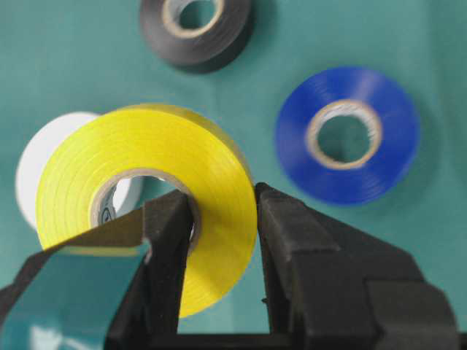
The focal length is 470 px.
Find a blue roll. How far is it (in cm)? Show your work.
Pixel: (357, 91)
Endpoints: (297, 184), (397, 84)
Span in pixels = sqrt((397 - 297)^2 + (184 - 84)^2) = 141 px
Actual span: about 7.3 cm
Distance = focal length * actual span / span in pixels = 470 * 7.3 / 141 = 24.3 cm
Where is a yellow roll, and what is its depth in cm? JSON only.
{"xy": [144, 138], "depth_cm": 13.8}
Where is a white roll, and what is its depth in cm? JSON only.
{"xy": [44, 142], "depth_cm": 29.1}
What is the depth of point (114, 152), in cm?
13.9
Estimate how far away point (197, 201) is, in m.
0.143
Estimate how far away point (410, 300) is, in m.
0.078
